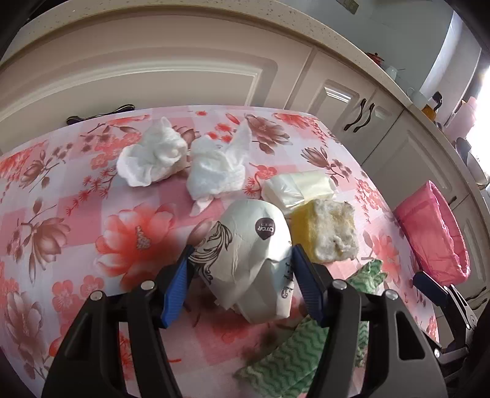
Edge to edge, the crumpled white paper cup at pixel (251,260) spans 5.9 centimeters.
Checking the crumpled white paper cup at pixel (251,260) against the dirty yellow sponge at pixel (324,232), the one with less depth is the crumpled white paper cup.
